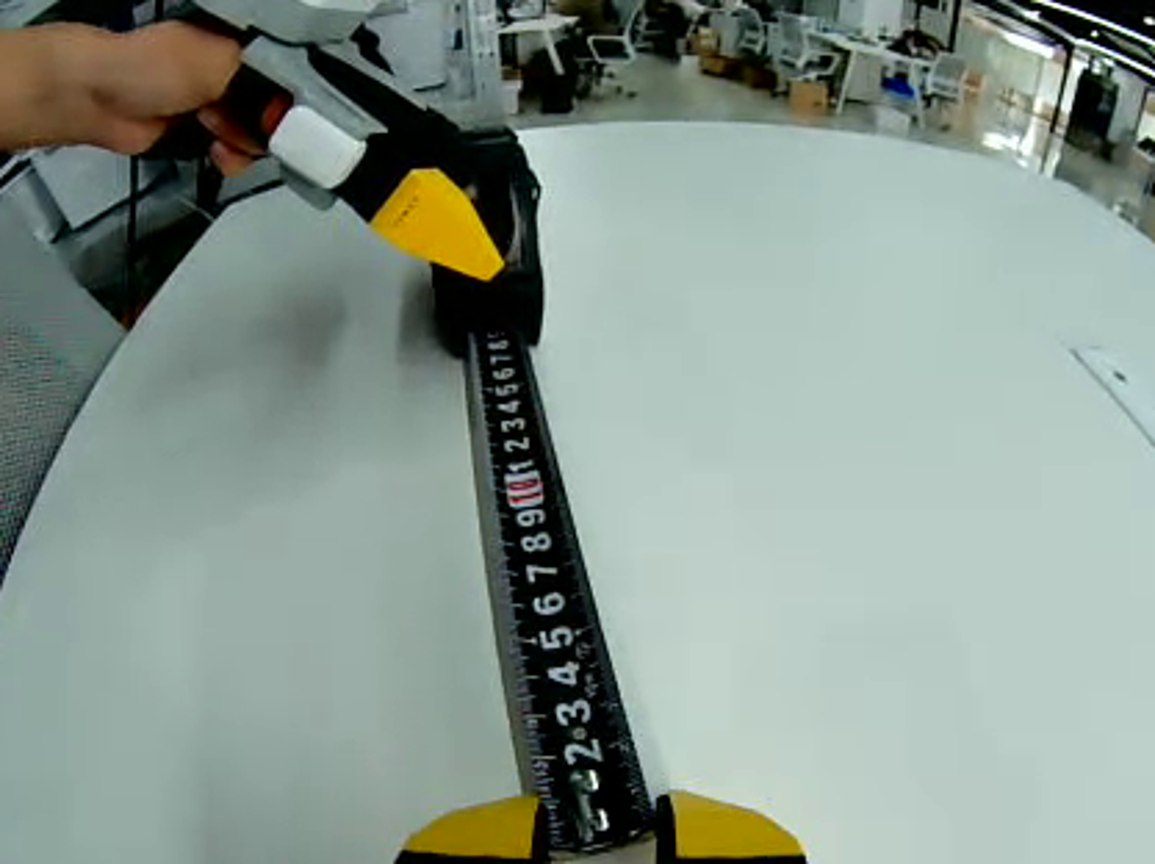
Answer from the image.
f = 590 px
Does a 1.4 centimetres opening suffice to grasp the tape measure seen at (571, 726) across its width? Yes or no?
No.
